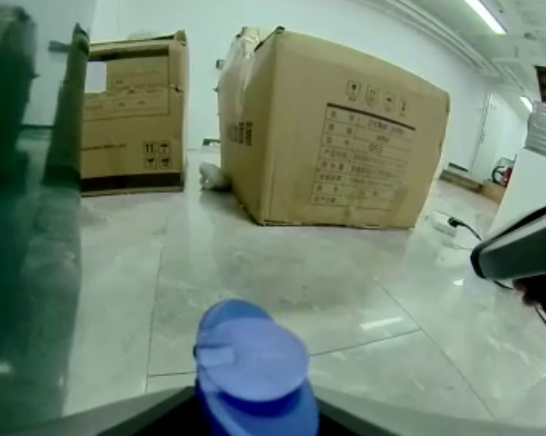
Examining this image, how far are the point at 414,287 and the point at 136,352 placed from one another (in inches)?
19.00

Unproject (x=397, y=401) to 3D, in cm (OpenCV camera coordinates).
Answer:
(14.4, 18.7, 19.3)

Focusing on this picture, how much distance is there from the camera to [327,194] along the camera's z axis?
0.60 m

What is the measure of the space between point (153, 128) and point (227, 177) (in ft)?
1.01

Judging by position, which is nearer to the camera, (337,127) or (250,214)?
(337,127)

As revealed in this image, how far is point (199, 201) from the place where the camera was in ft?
2.35

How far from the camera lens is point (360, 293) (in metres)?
0.37

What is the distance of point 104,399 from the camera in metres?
0.14

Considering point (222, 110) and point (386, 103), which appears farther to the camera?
point (222, 110)

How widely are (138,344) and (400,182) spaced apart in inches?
28.03

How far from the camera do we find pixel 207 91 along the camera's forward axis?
2.59 metres

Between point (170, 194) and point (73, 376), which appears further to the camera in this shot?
point (170, 194)

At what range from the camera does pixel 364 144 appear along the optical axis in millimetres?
567

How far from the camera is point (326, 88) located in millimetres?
493

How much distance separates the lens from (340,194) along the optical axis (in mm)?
606

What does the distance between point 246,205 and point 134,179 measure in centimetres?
41.8

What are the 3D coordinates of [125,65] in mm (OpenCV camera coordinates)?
(-422, -494, 597)

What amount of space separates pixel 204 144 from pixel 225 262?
2.71 m

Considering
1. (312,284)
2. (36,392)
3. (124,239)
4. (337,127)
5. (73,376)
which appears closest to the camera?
(36,392)

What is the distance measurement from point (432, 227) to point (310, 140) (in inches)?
25.15

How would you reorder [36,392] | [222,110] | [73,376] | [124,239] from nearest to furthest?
1. [36,392]
2. [73,376]
3. [124,239]
4. [222,110]

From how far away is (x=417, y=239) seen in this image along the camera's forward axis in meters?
0.68

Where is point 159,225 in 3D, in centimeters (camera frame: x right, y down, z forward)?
(-26.6, 1.1, 51.5)
